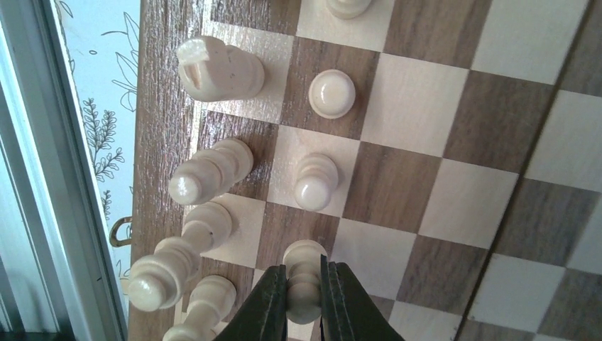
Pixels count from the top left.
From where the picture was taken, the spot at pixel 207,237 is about 0.107 m away.
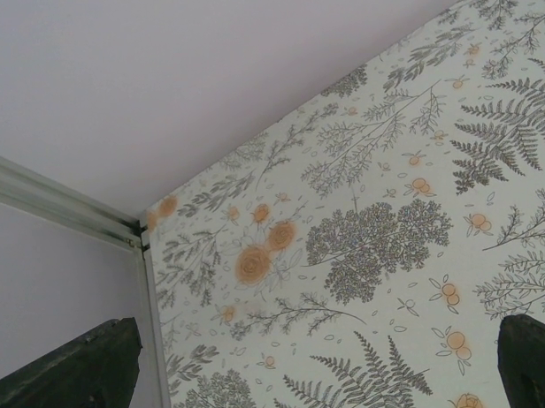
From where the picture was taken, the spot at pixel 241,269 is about 0.390 m away.
